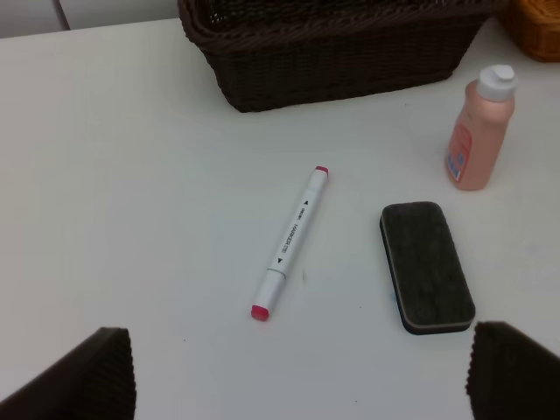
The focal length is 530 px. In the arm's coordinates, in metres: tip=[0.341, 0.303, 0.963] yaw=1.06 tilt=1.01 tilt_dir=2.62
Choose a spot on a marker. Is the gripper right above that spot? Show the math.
Marker: at (292, 240)
Where the gripper would land: below the picture
Offset right in the picture ~ 0.009 m
Offset up in the picture ~ 0.193 m
Picture right, in the arm's axes = (cos(yaw), sin(yaw)) = (cos(1.06), sin(1.06)) = (0.489, 0.872)
Picture up, in the arm's axes = (-sin(yaw), cos(yaw)) = (-0.872, 0.489)
Move = offset right * picture right + offset up * picture up = 0.009 * (0.489, 0.872) + 0.193 * (-0.872, 0.489) = (-0.164, 0.102) m
Target = tip + move = (0.341, 0.303) + (-0.164, 0.102) = (0.177, 0.405) m
Length of the move = sqrt((-0.164)**2 + 0.102**2) = 0.193 m
Lined up (within 0.02 m)? 0.193 >= 0.02, so no
